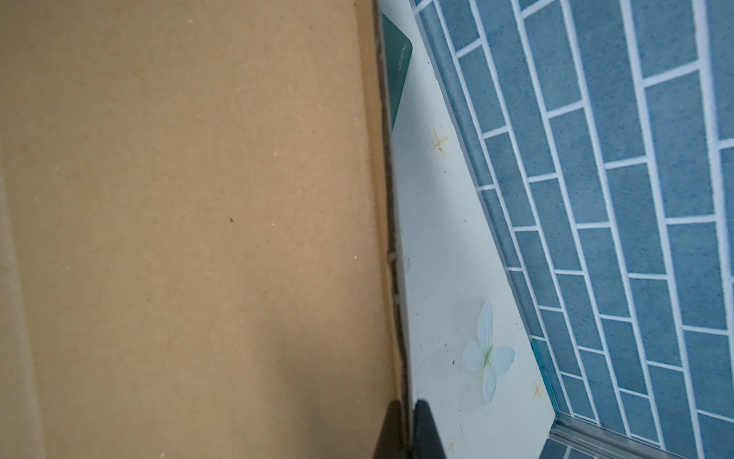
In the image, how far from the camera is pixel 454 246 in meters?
0.36

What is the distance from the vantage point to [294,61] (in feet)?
0.40

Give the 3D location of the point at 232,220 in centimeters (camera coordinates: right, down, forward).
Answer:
(-5.1, -0.3, 13.1)

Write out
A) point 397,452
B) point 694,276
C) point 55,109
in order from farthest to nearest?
point 694,276
point 55,109
point 397,452

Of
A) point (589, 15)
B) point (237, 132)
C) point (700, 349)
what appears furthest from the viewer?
point (700, 349)

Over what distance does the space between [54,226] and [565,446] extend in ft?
2.25

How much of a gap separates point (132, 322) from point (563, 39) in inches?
14.52

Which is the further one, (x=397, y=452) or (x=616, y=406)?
(x=616, y=406)

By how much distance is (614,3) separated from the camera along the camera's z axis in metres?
0.24

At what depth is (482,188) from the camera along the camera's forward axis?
0.42 m

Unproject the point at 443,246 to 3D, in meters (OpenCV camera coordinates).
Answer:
(0.088, 0.018, 0.345)

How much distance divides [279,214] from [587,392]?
55.7 cm

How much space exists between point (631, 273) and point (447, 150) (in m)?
0.24

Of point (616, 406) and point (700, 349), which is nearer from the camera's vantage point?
point (700, 349)

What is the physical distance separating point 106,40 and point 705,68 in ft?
1.22

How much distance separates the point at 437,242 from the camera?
0.34 m

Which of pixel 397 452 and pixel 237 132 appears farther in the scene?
pixel 237 132

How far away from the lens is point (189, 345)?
0.453 feet

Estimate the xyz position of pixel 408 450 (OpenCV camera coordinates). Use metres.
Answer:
(0.010, 0.049, 0.072)

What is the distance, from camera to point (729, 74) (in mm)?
204

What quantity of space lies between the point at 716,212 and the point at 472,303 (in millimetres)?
241

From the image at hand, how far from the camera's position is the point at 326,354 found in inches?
4.92

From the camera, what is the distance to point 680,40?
21.7 cm
